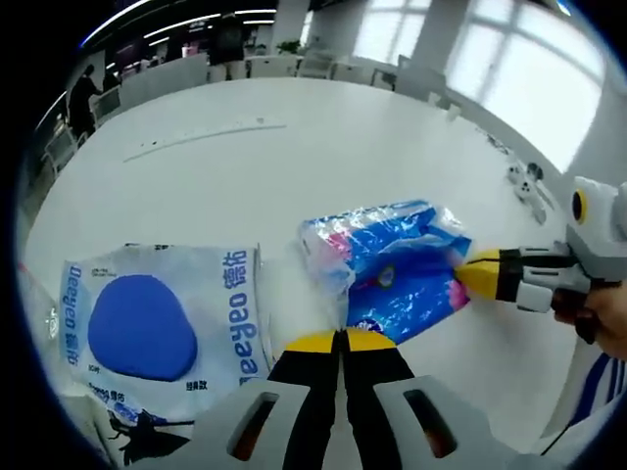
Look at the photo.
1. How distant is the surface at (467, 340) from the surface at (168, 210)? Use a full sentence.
The actual distance between the surface at (168, 210) and the surface at (467, 340) is close to 0.298 metres.
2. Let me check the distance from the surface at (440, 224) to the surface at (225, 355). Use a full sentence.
The actual distance between the surface at (440, 224) and the surface at (225, 355) is close to 0.190 metres.
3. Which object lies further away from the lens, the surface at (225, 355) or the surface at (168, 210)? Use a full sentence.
Between the surface at (225, 355) and the surface at (168, 210), the more distant from the lens is the surface at (168, 210).
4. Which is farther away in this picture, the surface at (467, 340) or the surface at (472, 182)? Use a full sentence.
Checking the surface at (467, 340) against the surface at (472, 182), the farther from the camera turns out to be the surface at (472, 182).
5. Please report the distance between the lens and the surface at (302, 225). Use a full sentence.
In this image, the depth of the surface at (302, 225) is roughly 0.159 metres.
